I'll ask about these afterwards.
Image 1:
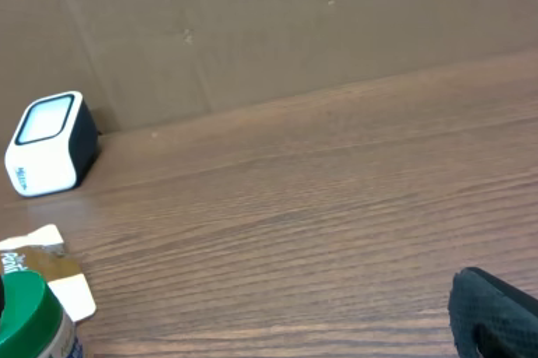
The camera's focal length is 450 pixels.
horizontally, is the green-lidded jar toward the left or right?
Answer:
left
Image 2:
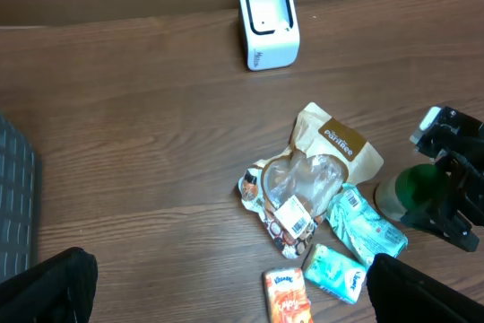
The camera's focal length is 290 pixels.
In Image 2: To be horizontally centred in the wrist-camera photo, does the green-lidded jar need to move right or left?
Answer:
left
